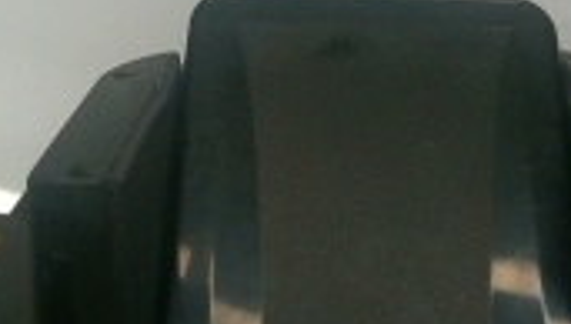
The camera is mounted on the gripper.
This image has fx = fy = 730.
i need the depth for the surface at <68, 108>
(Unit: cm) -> 13.0cm
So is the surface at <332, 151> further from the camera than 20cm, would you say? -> no
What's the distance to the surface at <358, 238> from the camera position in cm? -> 7.8cm
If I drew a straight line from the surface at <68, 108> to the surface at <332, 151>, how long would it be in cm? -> 6.5cm
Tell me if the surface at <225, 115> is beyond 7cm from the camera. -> yes
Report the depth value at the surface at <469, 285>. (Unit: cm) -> 7.5cm
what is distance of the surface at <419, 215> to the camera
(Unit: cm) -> 7.9cm
